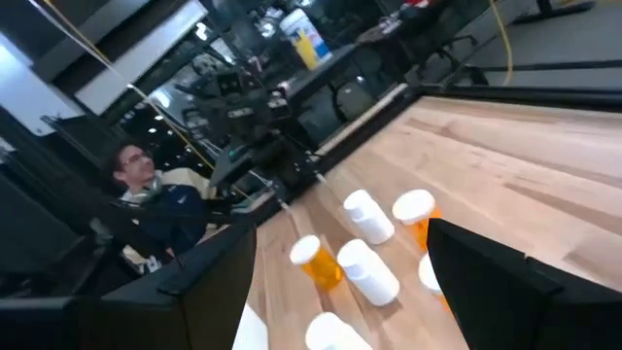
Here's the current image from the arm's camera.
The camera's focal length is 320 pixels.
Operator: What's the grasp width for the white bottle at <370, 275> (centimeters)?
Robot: 3.9 centimeters
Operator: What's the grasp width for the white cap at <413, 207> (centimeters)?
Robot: 4.6 centimeters
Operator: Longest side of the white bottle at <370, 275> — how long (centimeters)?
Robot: 7.9 centimeters
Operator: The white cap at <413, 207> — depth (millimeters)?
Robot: 337 millimeters
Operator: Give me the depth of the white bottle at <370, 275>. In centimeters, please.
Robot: 32.8 centimeters
